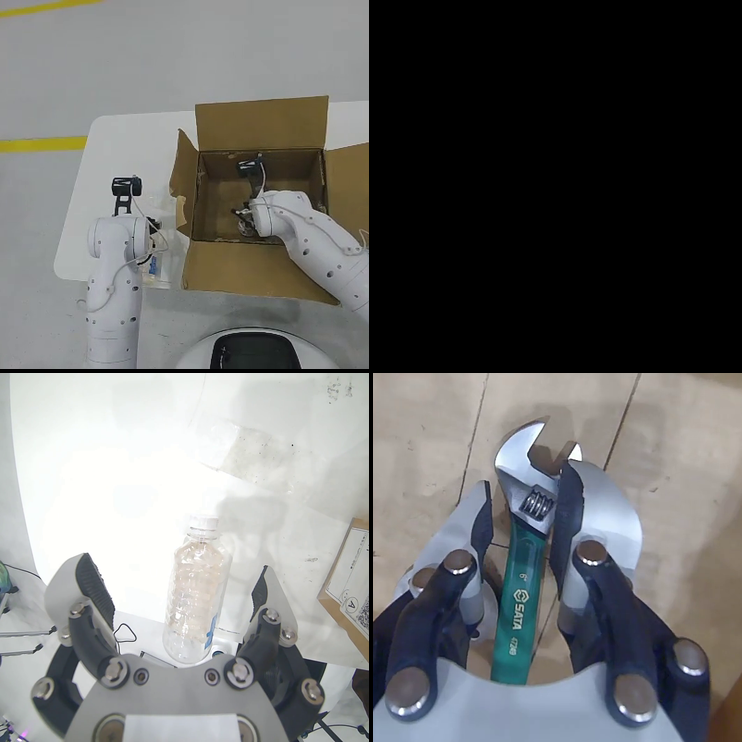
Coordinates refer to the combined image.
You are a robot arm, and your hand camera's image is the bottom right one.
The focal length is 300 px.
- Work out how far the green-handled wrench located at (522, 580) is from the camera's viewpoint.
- roughly 129 millimeters
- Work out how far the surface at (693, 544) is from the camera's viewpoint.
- roughly 151 millimeters
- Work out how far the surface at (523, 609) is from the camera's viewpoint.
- roughly 132 millimeters
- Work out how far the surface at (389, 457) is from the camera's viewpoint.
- roughly 128 millimeters
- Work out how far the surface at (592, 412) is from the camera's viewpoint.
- roughly 121 millimeters
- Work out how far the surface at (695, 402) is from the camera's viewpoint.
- roughly 120 millimeters
